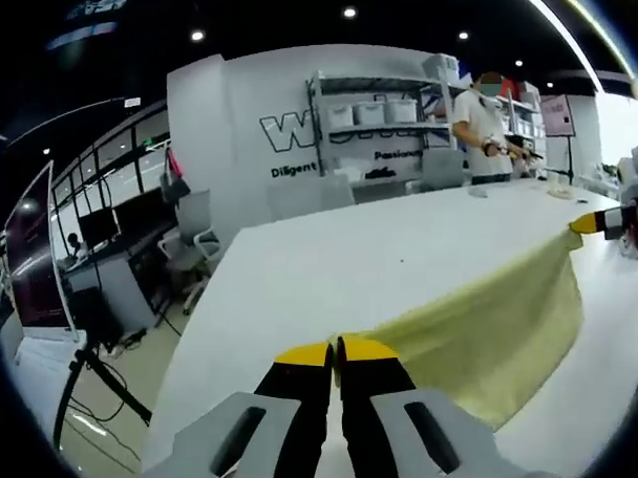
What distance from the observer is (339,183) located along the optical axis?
118.3cm

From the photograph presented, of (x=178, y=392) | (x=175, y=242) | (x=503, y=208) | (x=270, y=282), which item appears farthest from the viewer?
(x=175, y=242)

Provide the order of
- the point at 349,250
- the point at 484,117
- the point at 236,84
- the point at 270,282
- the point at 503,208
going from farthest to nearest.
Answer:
the point at 236,84
the point at 484,117
the point at 503,208
the point at 349,250
the point at 270,282

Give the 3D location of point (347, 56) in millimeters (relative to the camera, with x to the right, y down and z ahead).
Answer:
(335, -2370, 2141)

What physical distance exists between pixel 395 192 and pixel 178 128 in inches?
100.21

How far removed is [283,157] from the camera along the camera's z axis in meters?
2.452

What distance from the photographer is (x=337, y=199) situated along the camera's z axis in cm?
118.0

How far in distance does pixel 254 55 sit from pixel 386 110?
5.808 feet

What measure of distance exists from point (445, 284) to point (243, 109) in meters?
2.660

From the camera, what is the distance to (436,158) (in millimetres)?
2034

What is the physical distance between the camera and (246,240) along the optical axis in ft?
2.723

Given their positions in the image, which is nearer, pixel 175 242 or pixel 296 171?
pixel 175 242

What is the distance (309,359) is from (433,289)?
0.335 meters

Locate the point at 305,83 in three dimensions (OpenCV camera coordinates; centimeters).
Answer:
(-18.3, -187.6, 220.8)

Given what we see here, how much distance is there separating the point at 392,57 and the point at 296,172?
7.192 feet

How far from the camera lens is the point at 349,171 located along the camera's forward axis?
208.3 cm

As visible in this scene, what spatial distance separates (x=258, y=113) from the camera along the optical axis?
2226 mm

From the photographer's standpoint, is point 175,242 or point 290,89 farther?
point 290,89

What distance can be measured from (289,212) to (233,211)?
1485 mm

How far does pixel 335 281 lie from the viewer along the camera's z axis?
44.8 centimetres

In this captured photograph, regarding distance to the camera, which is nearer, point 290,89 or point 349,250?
point 349,250

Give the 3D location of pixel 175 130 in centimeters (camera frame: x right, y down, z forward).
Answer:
(-163.4, -121.6, 191.0)

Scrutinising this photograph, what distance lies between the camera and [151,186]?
2.570 metres
